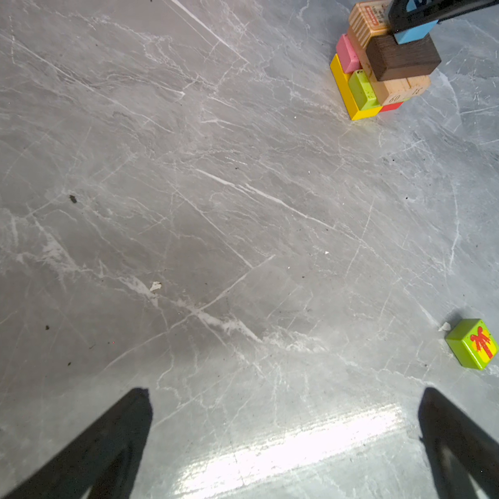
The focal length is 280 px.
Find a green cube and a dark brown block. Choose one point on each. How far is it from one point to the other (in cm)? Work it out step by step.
Green cube: at (473, 345), depth ≈ 23.5 cm
Dark brown block: at (412, 59), depth ≈ 23.4 cm
Gap in the image plane ≈ 22.9 cm
Depth gap = 23.5 − 23.4 = 0.1 cm
Total distance = √(gap in the image plane² + depth gap²) = √(22.9² + 0.1²) = 22.9 cm
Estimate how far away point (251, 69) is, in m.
0.263
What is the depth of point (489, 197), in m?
0.303
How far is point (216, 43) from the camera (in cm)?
26.0
